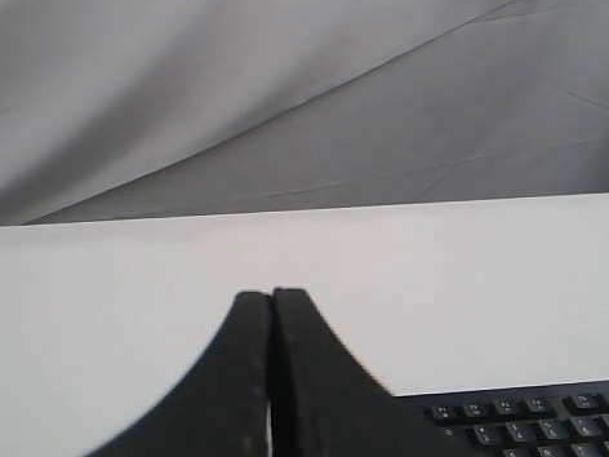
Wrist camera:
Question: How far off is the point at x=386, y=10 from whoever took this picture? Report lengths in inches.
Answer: 26 in.

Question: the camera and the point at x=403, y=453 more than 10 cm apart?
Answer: Nope.

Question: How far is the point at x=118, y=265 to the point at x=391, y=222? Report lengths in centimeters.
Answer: 18 cm.

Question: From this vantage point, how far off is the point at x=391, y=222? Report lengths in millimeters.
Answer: 431 mm.

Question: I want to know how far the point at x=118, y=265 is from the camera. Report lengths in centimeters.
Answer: 42 cm.

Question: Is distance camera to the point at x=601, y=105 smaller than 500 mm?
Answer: Nope.

